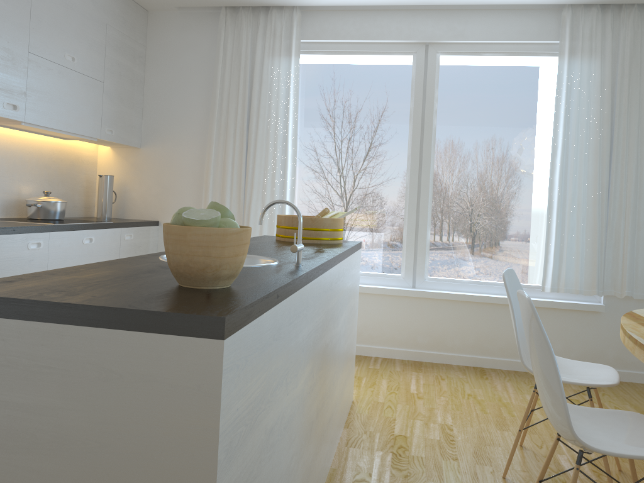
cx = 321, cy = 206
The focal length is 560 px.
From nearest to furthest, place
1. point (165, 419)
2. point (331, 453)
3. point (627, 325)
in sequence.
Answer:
point (165, 419) → point (627, 325) → point (331, 453)

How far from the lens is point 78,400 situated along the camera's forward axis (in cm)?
101

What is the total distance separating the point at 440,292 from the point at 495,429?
52.5 inches

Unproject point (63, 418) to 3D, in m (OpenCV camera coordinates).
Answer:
(-0.47, 0.39, 1.02)

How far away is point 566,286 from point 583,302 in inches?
9.0

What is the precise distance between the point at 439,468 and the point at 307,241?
1.25 meters

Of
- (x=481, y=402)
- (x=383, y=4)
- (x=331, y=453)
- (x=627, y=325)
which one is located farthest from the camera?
(x=383, y=4)

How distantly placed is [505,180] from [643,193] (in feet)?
3.06

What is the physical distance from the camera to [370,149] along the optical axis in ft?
14.6

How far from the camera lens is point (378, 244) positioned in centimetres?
443

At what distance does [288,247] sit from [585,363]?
152 centimetres

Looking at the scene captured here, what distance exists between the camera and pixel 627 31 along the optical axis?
13.1 feet

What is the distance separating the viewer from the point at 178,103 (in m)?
4.63

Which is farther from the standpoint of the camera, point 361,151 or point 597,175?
point 361,151

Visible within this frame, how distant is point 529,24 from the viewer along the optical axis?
416 centimetres

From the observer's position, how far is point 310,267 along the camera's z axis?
1.80m

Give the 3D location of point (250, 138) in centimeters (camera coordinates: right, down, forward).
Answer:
(-57, -54, 441)

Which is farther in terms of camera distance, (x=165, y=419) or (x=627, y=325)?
(x=627, y=325)

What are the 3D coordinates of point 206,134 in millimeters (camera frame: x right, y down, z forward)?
(-950, -588, 4581)

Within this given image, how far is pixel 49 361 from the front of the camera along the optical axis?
1020 millimetres

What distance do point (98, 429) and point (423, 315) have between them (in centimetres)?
351

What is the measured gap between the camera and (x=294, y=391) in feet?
5.19

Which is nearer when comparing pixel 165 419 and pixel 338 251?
pixel 165 419
